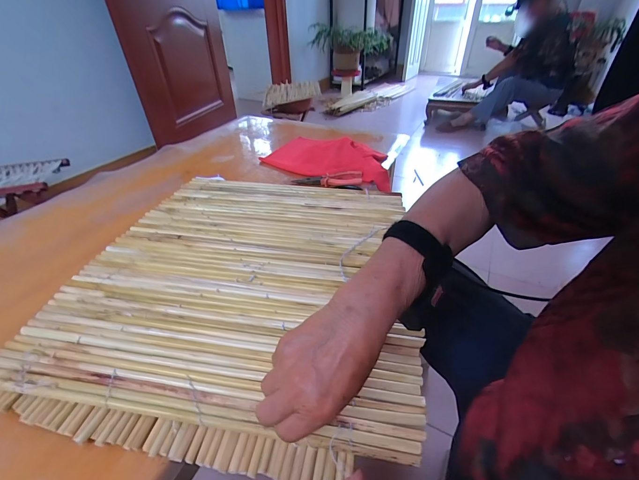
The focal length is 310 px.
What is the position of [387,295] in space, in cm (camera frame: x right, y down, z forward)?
(5.8, 4.7, 25.8)

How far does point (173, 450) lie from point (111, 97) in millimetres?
1551

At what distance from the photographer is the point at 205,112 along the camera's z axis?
5.359 feet

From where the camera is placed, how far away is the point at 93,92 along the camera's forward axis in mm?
1296

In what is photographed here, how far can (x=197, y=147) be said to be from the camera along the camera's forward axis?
2.817 ft

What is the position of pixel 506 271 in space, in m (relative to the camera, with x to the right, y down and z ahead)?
(0.275, 0.047, 0.449)

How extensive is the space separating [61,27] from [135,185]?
0.98 m

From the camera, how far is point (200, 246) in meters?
0.47

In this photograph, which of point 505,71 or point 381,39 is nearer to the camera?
point 505,71

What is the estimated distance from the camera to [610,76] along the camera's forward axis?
4.191 feet

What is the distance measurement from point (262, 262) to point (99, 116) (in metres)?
1.41

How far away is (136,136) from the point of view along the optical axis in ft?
4.87

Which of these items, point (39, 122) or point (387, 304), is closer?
point (387, 304)

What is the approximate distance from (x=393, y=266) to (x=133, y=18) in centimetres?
158.6

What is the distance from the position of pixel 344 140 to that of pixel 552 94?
5.426 feet

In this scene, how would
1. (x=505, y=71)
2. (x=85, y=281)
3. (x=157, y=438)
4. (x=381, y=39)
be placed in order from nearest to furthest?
(x=157, y=438) < (x=85, y=281) < (x=505, y=71) < (x=381, y=39)

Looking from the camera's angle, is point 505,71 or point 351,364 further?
point 505,71

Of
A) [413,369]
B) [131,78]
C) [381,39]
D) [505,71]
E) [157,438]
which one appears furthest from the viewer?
[381,39]

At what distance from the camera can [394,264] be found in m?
0.27

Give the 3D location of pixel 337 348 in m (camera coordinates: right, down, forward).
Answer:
(0.014, 0.086, 0.242)

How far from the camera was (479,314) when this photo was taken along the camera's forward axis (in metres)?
0.49

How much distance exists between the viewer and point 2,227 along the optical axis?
556 mm

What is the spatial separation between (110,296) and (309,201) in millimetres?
333
